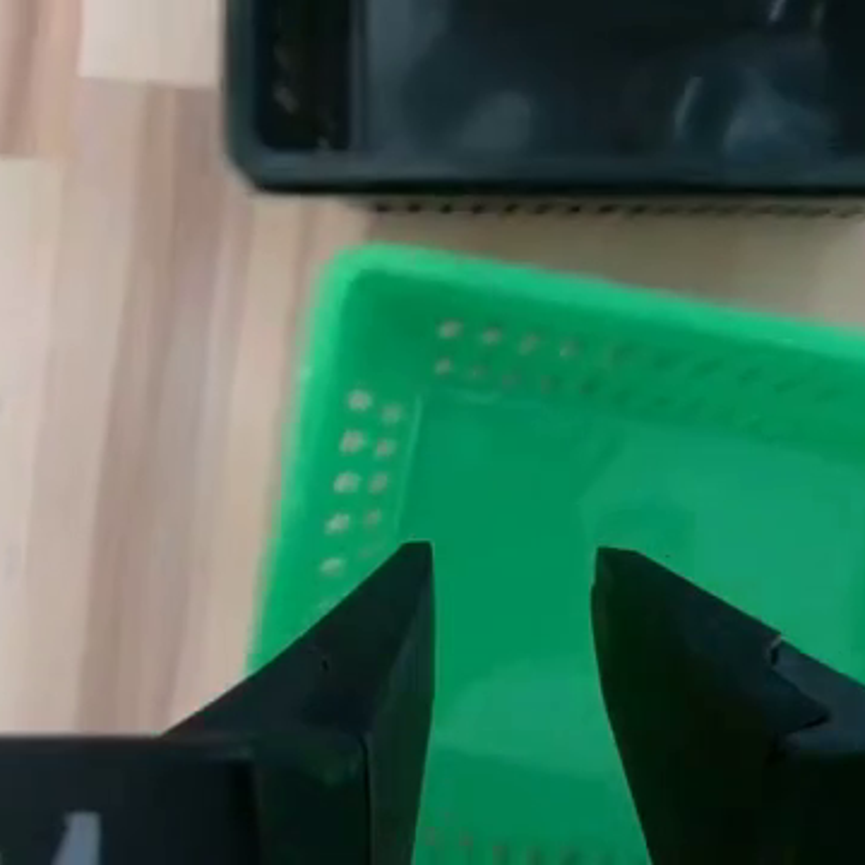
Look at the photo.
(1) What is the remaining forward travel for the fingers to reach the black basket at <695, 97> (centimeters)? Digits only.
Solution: 13.4
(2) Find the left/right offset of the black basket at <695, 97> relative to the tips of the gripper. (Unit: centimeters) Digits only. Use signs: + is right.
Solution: 5.5
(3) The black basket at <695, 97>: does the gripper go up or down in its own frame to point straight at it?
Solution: up
